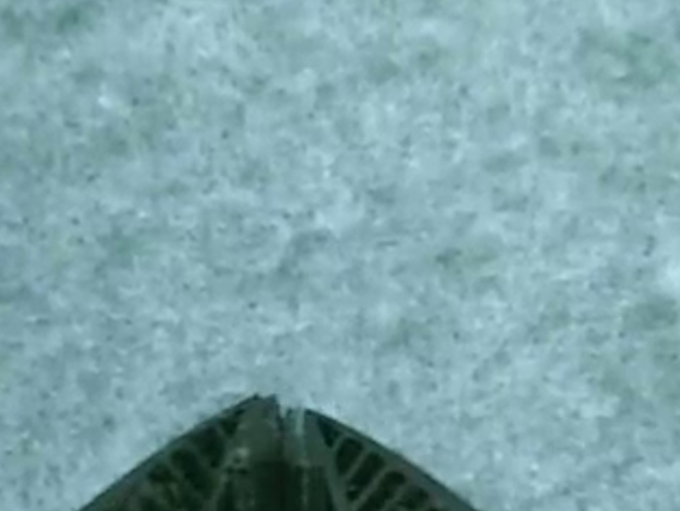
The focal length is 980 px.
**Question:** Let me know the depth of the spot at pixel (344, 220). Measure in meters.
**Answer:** The distance from the camera to the spot at pixel (344, 220) is 0.133 meters.

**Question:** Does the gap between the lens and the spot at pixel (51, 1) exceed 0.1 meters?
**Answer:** yes

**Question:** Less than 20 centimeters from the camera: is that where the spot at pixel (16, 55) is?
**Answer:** yes

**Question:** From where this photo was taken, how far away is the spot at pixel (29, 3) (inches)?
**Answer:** The z-distance from the camera to the spot at pixel (29, 3) is 5.5 inches.

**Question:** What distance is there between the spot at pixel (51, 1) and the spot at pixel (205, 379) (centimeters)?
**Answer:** Going straight from the spot at pixel (51, 1) to the spot at pixel (205, 379) covers 5.8 centimeters.

